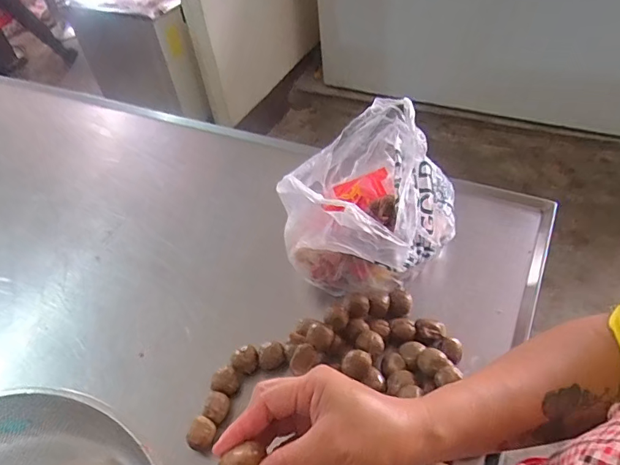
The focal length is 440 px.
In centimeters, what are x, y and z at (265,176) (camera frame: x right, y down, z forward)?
(-8.4, -10.6, 83.3)

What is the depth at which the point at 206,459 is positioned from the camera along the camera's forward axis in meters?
0.523

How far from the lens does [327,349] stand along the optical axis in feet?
1.874

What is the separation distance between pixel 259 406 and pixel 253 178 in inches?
23.45

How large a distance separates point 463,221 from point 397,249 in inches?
10.77

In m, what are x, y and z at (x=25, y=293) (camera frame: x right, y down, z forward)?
(-0.466, 0.100, 0.721)

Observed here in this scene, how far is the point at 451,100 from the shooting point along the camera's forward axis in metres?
2.229

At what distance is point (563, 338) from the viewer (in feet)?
1.141

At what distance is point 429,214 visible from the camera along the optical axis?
0.607 m

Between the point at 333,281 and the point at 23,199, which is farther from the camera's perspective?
the point at 23,199

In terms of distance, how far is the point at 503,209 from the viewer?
73.1cm

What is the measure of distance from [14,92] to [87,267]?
80.5cm

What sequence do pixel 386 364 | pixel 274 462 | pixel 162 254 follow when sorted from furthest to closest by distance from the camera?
pixel 162 254 > pixel 386 364 > pixel 274 462

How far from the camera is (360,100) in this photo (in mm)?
2533

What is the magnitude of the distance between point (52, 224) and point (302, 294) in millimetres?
502

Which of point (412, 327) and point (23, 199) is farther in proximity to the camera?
point (23, 199)

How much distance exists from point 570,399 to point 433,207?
343mm

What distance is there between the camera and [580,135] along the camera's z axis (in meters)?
2.110

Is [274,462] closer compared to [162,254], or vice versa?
[274,462]

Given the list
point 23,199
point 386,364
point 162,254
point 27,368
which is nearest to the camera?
point 386,364

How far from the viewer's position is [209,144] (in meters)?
0.937

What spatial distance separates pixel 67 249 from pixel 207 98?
4.963ft

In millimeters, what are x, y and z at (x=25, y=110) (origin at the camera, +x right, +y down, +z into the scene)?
(-751, -323, 1162)
